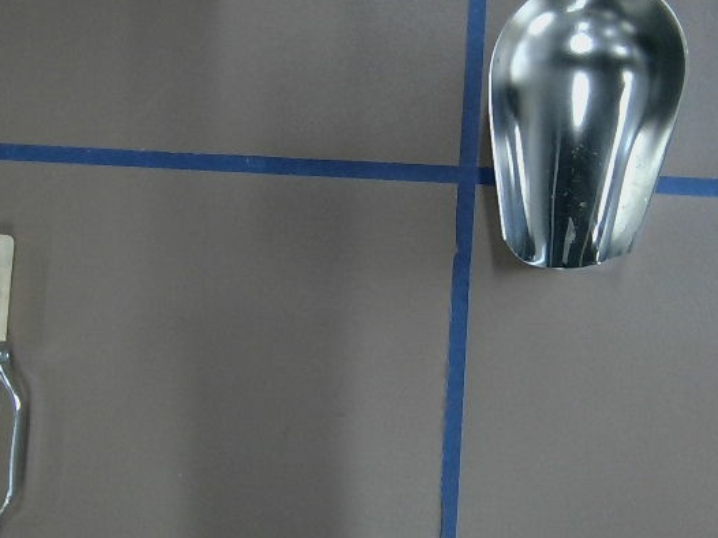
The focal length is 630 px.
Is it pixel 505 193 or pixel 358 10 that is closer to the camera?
pixel 505 193

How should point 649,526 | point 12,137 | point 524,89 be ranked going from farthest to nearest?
point 12,137 > point 649,526 > point 524,89

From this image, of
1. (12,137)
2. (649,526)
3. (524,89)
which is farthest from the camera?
(12,137)

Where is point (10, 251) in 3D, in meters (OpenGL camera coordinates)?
(-0.198, 0.010, -0.356)

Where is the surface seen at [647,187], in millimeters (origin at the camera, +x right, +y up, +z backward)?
(146, 41, -320)

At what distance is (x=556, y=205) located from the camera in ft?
1.058

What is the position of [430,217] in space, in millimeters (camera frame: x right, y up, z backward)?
(40, 28, -350)

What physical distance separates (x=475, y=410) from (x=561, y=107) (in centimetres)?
16.5

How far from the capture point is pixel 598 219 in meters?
0.322

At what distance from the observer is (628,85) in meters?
0.310

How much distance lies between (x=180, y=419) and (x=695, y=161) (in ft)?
1.037

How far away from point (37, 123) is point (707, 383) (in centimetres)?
40.0

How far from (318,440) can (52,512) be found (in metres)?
0.156

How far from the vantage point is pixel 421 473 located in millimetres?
347

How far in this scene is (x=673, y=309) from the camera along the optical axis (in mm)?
342

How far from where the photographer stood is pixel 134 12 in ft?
1.182

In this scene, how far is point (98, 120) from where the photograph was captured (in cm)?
36.0

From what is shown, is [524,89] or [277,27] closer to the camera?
[524,89]

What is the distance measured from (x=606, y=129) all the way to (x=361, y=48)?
14.0 cm

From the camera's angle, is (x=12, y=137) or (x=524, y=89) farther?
(x=12, y=137)

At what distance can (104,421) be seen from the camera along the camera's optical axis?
356 mm

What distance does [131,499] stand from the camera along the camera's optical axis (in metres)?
0.354

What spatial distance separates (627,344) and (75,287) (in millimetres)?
308
